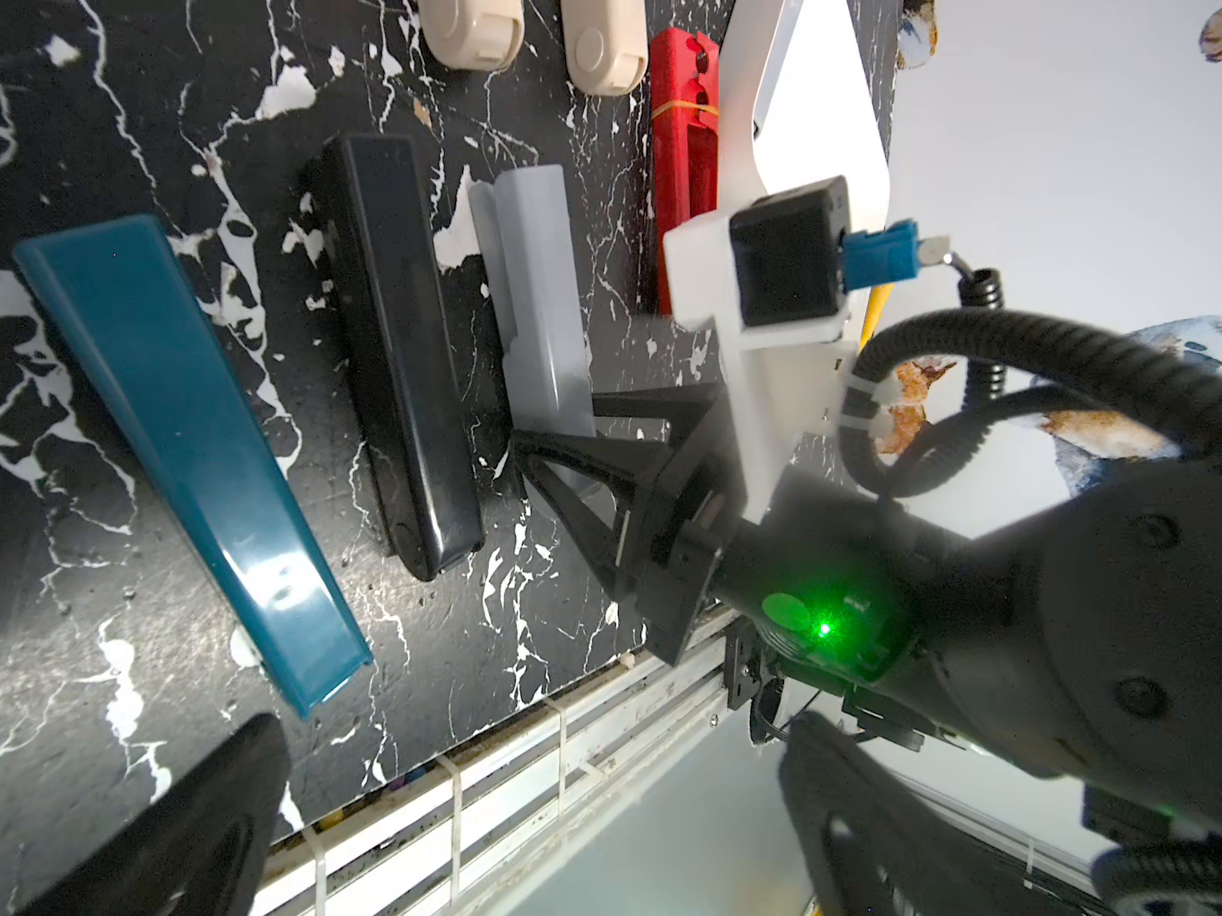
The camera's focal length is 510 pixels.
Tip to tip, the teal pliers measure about 129 mm.
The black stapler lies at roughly 162 mm from the camera.
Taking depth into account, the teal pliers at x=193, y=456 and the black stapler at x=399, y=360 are 61 mm apart.
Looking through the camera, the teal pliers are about 125 mm away.
